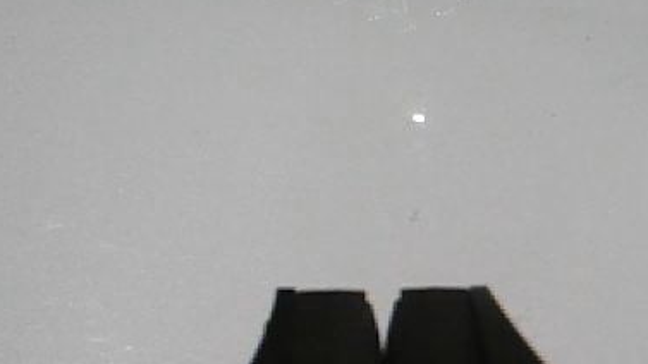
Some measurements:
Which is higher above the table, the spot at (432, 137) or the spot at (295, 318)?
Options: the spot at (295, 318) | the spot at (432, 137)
the spot at (295, 318)
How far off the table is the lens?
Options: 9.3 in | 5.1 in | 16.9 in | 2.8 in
9.3 in
